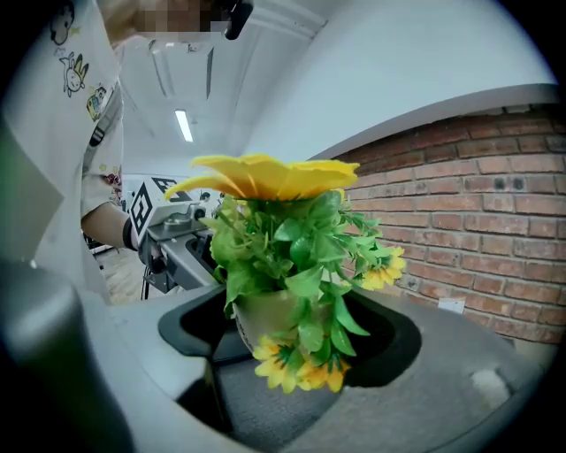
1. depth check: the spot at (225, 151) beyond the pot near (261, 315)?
Yes
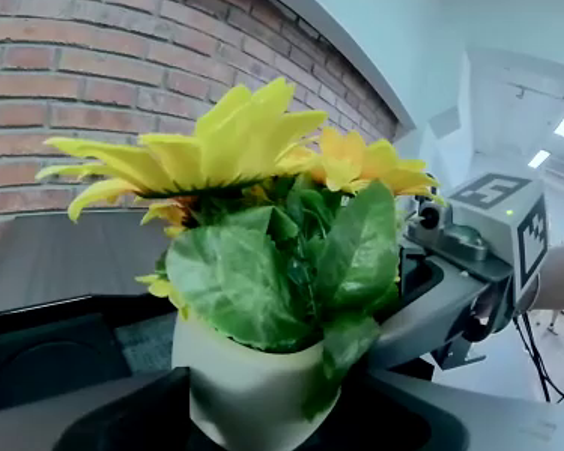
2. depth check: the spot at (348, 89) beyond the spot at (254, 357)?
Yes
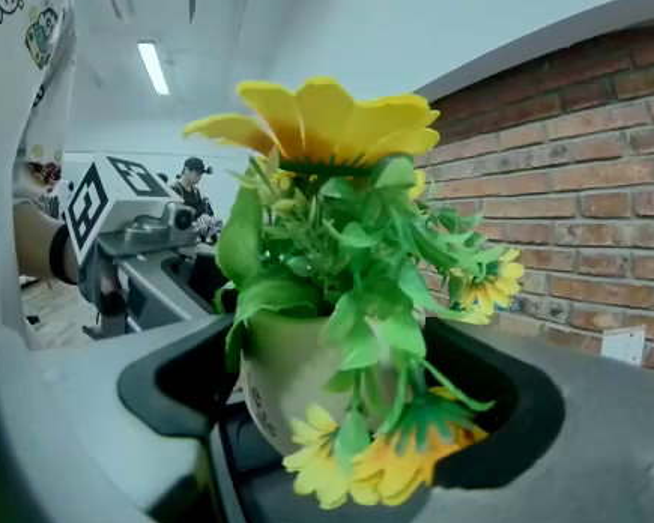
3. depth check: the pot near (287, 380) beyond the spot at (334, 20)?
No
